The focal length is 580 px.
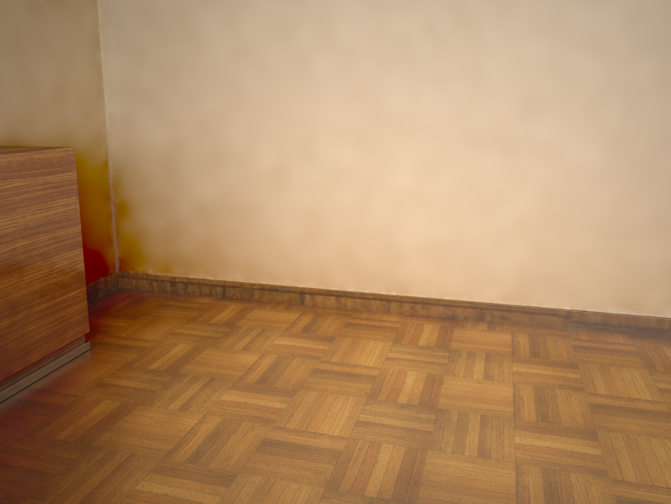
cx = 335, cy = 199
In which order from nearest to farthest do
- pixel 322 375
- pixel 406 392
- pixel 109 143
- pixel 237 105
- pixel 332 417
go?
1. pixel 332 417
2. pixel 406 392
3. pixel 322 375
4. pixel 237 105
5. pixel 109 143

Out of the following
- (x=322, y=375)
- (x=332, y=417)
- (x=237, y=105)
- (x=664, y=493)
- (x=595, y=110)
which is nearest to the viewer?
(x=664, y=493)

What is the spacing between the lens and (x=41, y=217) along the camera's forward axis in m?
2.26

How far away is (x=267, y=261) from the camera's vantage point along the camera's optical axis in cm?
314

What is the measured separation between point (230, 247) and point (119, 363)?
927mm

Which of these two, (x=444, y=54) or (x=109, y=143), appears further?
(x=109, y=143)

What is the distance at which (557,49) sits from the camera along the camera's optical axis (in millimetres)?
2575

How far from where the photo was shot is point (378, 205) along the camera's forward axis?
9.57 ft

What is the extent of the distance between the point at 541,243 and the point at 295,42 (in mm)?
1543

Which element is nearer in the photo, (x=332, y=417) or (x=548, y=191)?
(x=332, y=417)

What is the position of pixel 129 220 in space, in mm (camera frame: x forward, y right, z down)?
(3340, -1189, 121)

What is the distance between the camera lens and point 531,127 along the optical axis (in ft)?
8.72

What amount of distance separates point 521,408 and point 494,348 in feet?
1.66

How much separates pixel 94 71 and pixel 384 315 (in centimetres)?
204

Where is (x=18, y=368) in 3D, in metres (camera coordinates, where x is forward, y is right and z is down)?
(2.18, -1.19, 0.63)

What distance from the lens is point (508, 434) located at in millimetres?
1889

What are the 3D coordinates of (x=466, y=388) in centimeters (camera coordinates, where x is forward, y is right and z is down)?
(220, 50, 71)

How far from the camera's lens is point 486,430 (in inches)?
75.3

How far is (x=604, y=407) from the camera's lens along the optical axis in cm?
206

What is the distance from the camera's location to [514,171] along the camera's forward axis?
2.71 meters

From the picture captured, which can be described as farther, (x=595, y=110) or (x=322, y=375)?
(x=595, y=110)

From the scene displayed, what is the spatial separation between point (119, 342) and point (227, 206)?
2.92 ft

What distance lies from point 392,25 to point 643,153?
1272 mm
